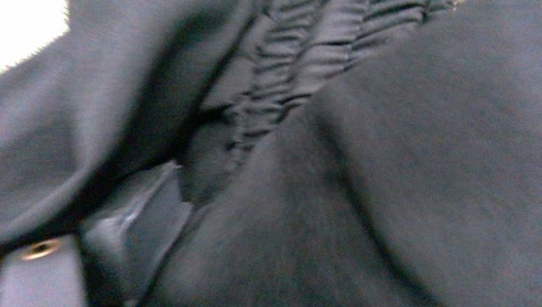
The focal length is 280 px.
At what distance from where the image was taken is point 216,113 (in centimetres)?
12.0

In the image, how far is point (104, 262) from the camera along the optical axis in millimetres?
60

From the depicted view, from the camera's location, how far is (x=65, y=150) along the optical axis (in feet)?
0.280

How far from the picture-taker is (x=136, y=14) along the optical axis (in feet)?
0.296

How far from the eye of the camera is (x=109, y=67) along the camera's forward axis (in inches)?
3.38

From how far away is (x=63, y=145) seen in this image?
85 millimetres
